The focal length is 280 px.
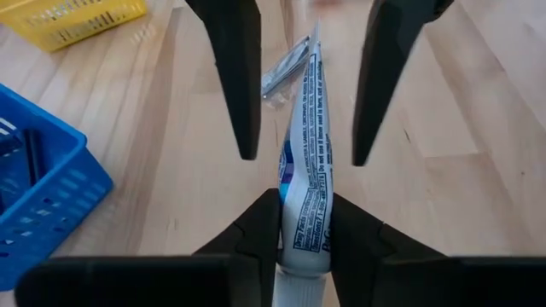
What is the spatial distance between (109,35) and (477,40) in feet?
1.295

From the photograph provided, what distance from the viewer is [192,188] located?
0.208 m

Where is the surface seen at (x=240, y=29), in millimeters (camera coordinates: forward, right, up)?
(92, -12, 42)

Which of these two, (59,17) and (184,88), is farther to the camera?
(59,17)

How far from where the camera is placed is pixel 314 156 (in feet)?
0.299

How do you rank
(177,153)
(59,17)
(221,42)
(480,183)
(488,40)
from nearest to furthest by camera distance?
(221,42) < (480,183) < (177,153) < (488,40) < (59,17)

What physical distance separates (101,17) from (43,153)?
0.176 m

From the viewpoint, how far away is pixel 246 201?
198 mm

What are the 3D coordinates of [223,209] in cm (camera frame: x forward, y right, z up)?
(19.7, -3.7, -3.8)

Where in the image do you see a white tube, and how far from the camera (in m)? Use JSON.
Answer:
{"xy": [304, 192], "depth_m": 0.089}

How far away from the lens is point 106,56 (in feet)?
0.997

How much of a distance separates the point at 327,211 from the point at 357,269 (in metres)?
0.022

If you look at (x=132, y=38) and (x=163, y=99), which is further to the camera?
(x=132, y=38)

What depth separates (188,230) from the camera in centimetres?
19.1

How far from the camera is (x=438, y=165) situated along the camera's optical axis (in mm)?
197

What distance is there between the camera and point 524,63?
23.7 cm

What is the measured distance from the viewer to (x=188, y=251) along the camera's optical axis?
183mm

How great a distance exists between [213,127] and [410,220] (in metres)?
0.166
